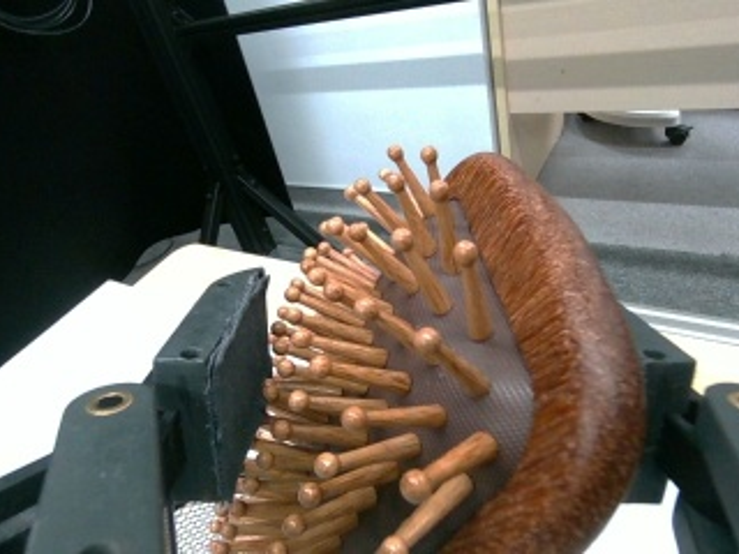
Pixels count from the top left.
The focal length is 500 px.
Input: Are the camera and the point at (3,51) separated by more than 50 centimetres?
Output: Yes
Input: which one is more distant the point at (65,132) or the point at (289,234)
Output: The point at (289,234)
Input: How far does the camera sit from the point at (225,86)? A rough figure will do. Write numbers in words.
Output: One hundred thirty-one centimetres
Input: What distance separates the point at (532,68) from the camera? A rough figure will do. Write numbers in words.
Output: One hundred twenty centimetres
Input: Give the depth of the point at (675,292) relative to the camera. A rough figure will do. Write numbers in words.
Output: One hundred sixteen centimetres
Input: Looking at this photo, what's the depth of the point at (398,63)? A rough figure will do. Write numbers in words.
Output: One hundred thirty-one centimetres
